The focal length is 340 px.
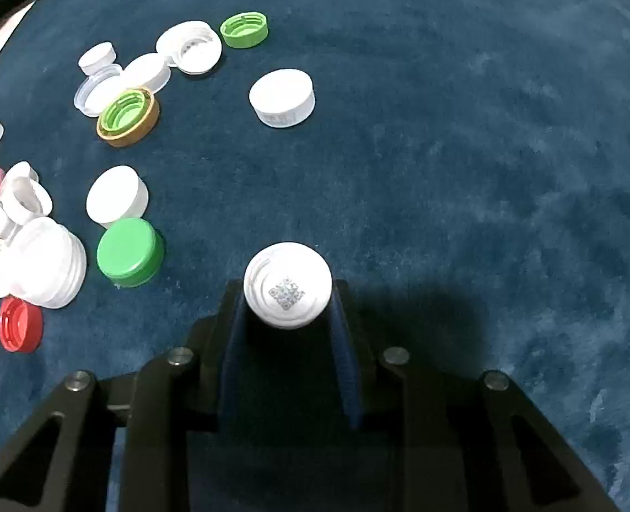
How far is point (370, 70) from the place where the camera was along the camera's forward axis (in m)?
0.151

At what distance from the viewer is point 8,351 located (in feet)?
0.374

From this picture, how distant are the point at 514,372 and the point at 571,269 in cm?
4.8

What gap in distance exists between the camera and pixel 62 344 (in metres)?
0.114

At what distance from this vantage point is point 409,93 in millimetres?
143

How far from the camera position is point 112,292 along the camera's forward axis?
12.1cm

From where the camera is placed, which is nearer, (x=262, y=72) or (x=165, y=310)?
(x=165, y=310)

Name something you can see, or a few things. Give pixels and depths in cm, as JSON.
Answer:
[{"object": "white cap", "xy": [288, 285], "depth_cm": 11.4}]

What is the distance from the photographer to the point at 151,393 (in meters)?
0.065

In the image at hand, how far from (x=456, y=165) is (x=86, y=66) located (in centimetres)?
23.8

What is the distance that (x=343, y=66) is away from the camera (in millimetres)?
154

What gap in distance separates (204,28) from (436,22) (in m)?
0.143

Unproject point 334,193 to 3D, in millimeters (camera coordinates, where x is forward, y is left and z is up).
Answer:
(129, -8, 24)

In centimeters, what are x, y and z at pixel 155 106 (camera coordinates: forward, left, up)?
(14.9, 8.2, 7.7)

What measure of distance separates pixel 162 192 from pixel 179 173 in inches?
0.45

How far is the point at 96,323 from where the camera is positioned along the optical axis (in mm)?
117

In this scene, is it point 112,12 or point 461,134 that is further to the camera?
point 112,12

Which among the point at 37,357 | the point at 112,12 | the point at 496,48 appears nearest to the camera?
the point at 37,357
